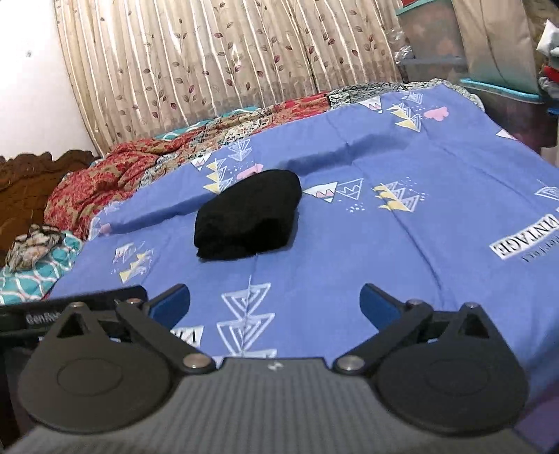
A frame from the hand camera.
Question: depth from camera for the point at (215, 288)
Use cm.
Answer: 39.8 cm

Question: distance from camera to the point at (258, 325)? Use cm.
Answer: 30.6 cm

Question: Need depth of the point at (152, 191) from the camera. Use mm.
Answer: 793 mm

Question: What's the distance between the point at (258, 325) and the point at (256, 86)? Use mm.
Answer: 1292 mm

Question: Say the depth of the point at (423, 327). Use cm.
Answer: 7.4 cm

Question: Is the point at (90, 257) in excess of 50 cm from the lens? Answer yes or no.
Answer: yes

